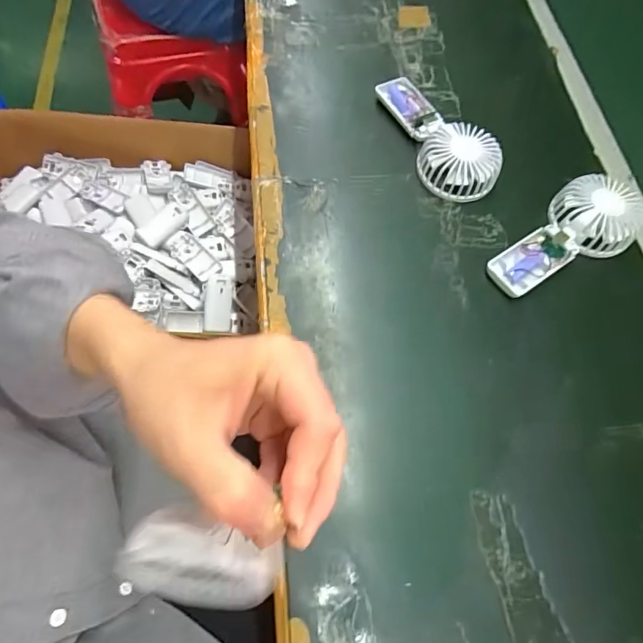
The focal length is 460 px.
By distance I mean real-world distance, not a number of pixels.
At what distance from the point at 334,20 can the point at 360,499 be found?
58.8cm

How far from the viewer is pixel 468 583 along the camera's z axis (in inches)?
13.77

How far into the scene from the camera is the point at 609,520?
0.372 meters

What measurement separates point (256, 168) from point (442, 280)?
22.9cm

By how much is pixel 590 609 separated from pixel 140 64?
1.095m

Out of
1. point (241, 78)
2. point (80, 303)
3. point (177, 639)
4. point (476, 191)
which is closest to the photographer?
point (80, 303)

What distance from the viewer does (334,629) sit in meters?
0.334

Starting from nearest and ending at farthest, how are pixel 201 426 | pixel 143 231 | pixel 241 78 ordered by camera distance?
pixel 201 426
pixel 143 231
pixel 241 78

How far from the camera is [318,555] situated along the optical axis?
35.1cm

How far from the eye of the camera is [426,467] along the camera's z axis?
386 millimetres

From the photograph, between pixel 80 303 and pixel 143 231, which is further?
pixel 143 231

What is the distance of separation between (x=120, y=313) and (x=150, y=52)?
2.843 feet

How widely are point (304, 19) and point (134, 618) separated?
70.1 cm

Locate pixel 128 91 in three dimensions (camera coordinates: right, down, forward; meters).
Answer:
(-0.417, -0.498, 1.000)

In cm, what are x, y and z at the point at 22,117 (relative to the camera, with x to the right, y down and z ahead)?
(-51.0, -34.8, 78.7)

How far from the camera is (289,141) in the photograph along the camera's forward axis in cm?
53.2

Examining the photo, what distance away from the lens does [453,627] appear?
0.338 metres

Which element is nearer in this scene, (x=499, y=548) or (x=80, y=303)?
(x=80, y=303)

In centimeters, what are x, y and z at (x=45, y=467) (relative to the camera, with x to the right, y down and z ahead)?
(-22.3, 11.8, 37.3)

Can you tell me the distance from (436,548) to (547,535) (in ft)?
0.300

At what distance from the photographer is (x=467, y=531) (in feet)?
1.198

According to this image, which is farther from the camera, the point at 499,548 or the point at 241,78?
the point at 241,78

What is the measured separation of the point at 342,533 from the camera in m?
0.360
